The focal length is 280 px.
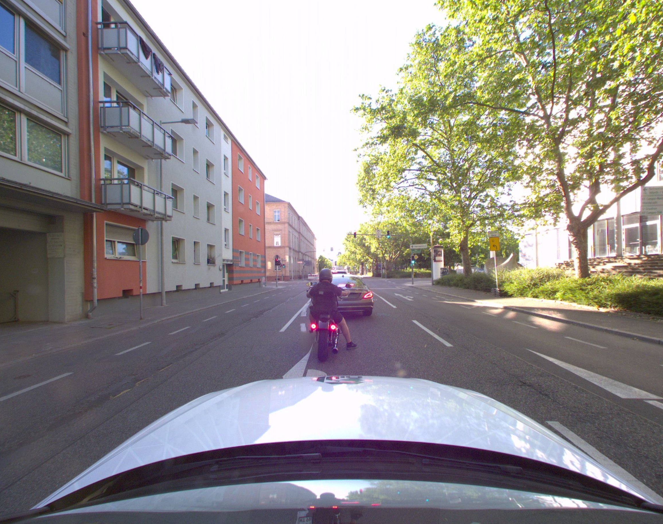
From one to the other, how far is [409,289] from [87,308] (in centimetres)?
2006

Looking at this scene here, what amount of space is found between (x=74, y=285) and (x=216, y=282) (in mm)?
9957

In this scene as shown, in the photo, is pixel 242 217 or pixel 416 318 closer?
pixel 416 318

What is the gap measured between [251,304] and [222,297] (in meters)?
4.35

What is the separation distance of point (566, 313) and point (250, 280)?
76.2 feet

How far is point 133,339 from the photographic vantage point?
708 cm

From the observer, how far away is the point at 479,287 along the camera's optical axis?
57.5 feet

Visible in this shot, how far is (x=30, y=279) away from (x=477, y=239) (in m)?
29.3

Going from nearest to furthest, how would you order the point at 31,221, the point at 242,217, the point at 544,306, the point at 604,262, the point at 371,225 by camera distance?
the point at 31,221
the point at 544,306
the point at 604,262
the point at 242,217
the point at 371,225

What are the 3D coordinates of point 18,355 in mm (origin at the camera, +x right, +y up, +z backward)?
(-6463, -1910, -5830)

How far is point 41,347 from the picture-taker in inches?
252

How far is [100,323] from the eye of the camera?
8959 millimetres

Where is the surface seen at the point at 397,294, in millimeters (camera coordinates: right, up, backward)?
(4256, -2083, -17740)

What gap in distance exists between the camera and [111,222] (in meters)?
10.6

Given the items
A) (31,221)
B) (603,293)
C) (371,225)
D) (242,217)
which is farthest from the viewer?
(371,225)

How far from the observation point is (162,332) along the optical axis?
7893 millimetres

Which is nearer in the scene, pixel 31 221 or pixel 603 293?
pixel 31 221

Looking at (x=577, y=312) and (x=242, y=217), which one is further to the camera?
(x=242, y=217)

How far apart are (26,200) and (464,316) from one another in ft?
43.4

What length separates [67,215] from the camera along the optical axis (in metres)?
9.14

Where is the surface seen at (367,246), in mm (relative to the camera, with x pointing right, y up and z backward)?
(9089, 3847, -69314)

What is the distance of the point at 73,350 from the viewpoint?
244 inches

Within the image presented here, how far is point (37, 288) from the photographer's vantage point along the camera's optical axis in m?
9.21
